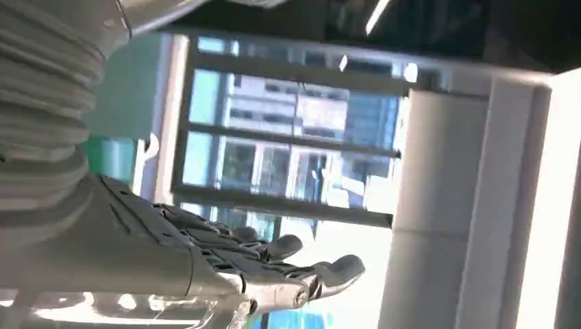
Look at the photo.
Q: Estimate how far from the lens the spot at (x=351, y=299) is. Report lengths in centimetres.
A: 299.3 cm
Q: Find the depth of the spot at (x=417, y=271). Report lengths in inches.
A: 107.7 in
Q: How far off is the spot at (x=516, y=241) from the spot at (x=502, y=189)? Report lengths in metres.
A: 0.468 m
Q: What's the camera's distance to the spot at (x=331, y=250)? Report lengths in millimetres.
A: 2982 mm
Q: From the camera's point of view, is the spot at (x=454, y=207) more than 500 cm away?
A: Nope
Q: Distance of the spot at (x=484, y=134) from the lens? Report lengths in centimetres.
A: 269.6 cm
